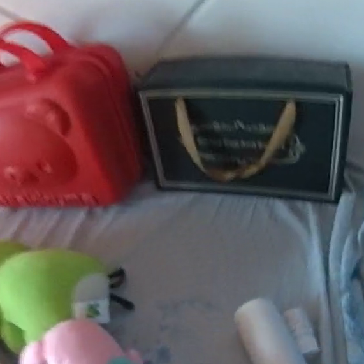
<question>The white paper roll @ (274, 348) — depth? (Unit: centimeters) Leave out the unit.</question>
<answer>32.8</answer>
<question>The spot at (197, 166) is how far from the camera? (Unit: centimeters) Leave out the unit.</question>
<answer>56.9</answer>
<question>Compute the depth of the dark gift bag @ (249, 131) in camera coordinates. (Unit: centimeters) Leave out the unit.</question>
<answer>50.7</answer>
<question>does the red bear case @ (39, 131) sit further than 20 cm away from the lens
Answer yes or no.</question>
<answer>yes</answer>
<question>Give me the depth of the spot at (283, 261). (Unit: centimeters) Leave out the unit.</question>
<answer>46.2</answer>
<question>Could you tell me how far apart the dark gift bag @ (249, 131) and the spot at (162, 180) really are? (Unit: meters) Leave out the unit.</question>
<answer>0.168</answer>
